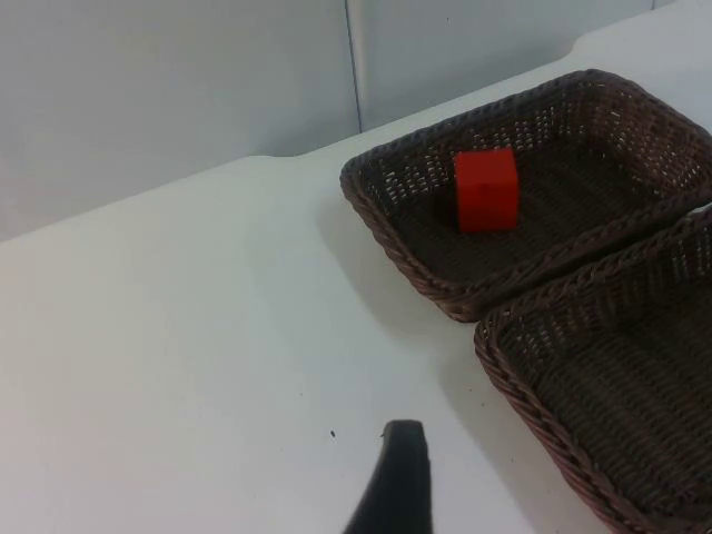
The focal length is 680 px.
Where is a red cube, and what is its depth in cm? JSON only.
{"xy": [485, 175], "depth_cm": 56.1}
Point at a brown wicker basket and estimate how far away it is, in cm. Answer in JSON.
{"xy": [612, 164], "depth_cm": 63.6}
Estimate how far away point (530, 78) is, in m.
0.772
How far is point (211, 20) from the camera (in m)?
0.614
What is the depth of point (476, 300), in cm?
48.1
